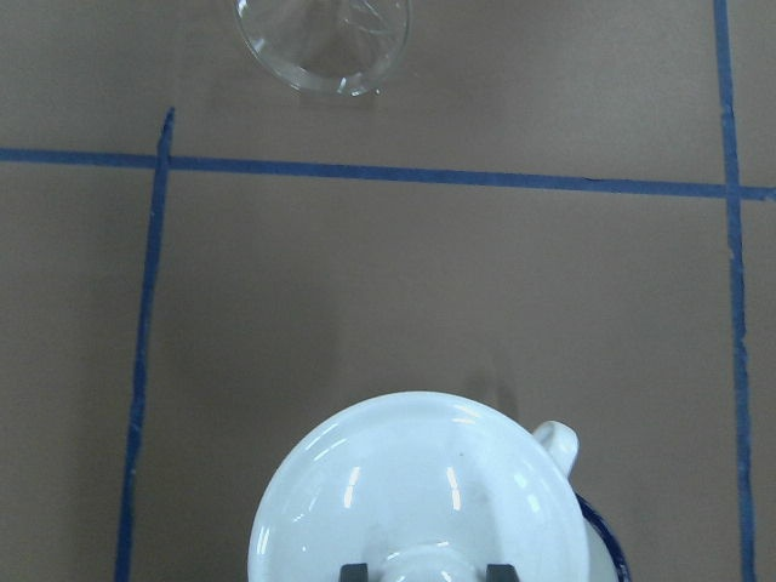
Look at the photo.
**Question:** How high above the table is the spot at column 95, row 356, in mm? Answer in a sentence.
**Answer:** Its height is 0mm.

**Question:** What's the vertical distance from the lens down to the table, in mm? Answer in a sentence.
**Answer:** It's 371mm up.

